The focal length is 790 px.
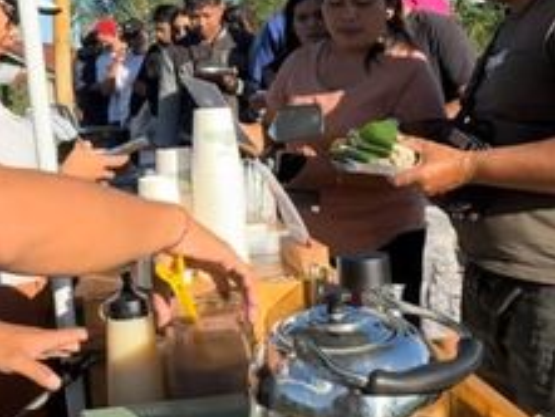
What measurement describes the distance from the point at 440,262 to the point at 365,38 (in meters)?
1.53

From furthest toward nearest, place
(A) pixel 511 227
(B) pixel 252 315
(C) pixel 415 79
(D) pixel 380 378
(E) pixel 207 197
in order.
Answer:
1. (C) pixel 415 79
2. (A) pixel 511 227
3. (E) pixel 207 197
4. (B) pixel 252 315
5. (D) pixel 380 378

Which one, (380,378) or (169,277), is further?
(169,277)

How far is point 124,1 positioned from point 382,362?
29.8 m

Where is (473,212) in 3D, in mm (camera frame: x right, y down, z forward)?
(518, 4, 2245)

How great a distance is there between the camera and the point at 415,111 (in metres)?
2.72

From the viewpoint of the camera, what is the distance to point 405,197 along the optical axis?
2.80m

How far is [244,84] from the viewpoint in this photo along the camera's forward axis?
18.8 ft

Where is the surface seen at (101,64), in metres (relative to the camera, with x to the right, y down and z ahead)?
(-2.14, -1.75, 9.37)

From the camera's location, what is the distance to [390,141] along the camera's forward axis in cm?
188

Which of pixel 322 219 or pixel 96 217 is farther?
pixel 322 219

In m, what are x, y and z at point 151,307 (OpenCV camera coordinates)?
(-0.22, 0.17, 1.40)

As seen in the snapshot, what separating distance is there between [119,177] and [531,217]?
1484 mm

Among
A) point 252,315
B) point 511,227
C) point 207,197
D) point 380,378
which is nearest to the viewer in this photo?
point 380,378

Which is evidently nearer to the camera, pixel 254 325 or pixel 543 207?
pixel 254 325

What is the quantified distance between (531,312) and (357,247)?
0.73 meters

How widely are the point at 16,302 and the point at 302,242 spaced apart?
835 mm

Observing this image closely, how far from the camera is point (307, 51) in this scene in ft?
10.3

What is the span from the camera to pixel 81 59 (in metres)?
10.4

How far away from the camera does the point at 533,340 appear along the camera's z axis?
2145 millimetres

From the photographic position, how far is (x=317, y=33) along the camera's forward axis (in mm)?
3895

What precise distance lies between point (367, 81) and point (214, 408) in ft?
6.12

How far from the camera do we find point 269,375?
0.97m
